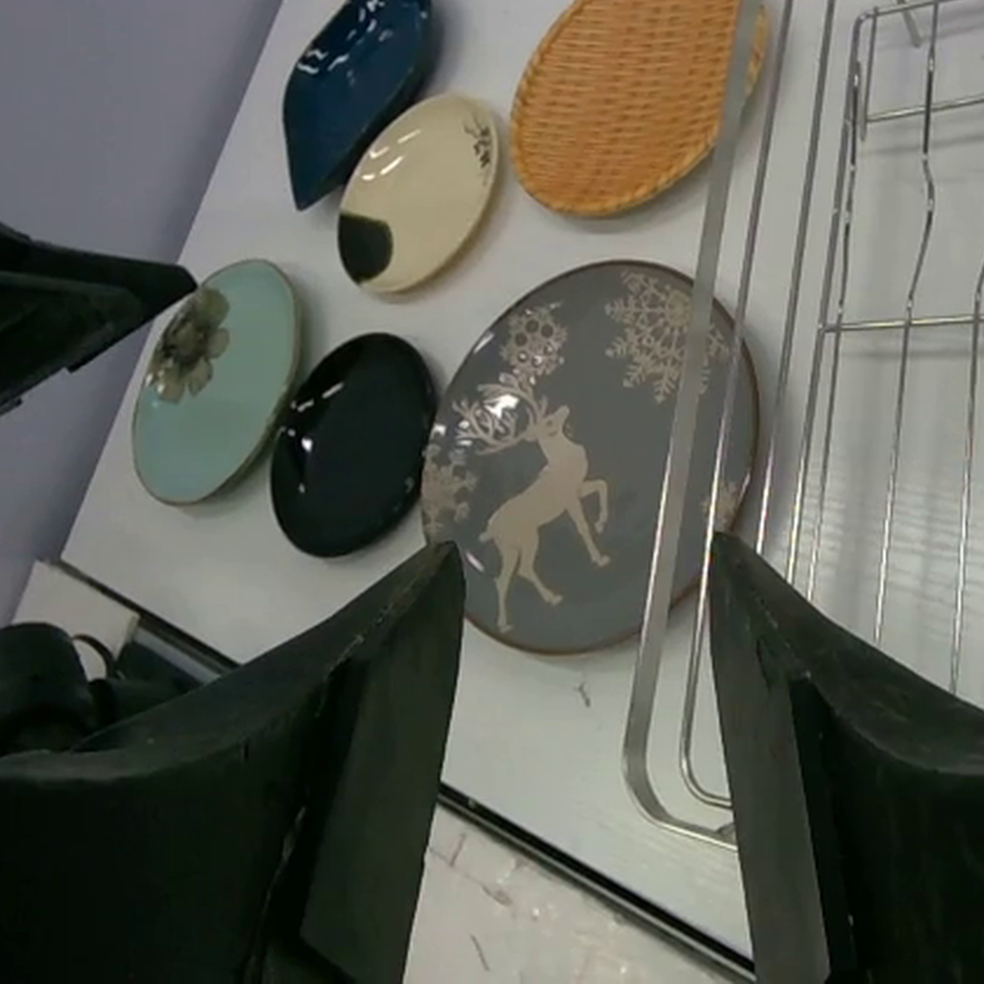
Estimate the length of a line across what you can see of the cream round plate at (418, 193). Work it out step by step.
Physical size ≈ 14.7 cm
Edges: (361, 281), (479, 104)
Size in the image = √((479 - 361)² + (281 - 104)²) = 213 px
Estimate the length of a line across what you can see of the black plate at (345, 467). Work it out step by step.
Physical size ≈ 14.7 cm
Edges: (328, 555), (374, 335)
Size in the image = √((374 - 328)² + (555 - 335)²) = 225 px
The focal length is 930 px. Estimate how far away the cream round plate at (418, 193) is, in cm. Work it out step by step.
Distance from the camera = focal length × physical size / size in the image = 930 × 14.7 / 213 = 64.2 cm
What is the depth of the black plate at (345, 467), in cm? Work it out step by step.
Distance from the camera = focal length × physical size / size in the image = 930 × 14.7 / 225 = 60.8 cm
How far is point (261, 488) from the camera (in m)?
0.660
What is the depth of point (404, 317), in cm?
62.4
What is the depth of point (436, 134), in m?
0.658
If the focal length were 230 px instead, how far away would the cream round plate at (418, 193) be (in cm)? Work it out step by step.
Distance from the camera = focal length × physical size / size in the image = 230 × 14.7 / 213 = 15.9 cm
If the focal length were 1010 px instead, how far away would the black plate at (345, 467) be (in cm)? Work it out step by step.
Distance from the camera = focal length × physical size / size in the image = 1010 × 14.7 / 225 = 66.0 cm
